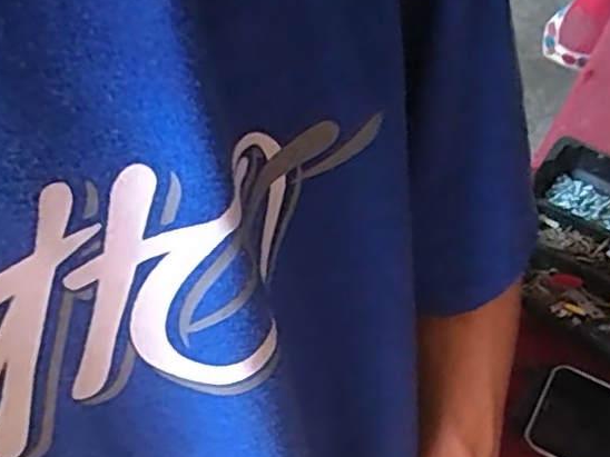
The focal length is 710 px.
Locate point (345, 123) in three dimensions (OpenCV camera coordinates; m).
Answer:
(0.013, -0.030, 0.216)

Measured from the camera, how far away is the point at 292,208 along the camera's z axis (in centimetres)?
22.4

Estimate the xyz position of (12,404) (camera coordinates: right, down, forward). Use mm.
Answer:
(-73, 46, 187)

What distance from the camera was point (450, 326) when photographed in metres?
0.361

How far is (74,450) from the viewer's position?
20.6 cm

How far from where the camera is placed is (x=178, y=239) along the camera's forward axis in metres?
0.183

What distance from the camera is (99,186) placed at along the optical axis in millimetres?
170

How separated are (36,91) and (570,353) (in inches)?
18.09

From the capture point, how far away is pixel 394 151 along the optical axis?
24.4 centimetres

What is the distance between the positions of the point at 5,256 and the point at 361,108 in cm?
10.6

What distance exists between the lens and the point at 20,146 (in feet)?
0.508

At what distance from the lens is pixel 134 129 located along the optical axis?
6.52 inches

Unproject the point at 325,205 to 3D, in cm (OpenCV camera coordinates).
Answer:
(0.8, -0.7, 23.2)

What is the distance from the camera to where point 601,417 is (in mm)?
505

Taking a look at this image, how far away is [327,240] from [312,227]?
0.010 meters
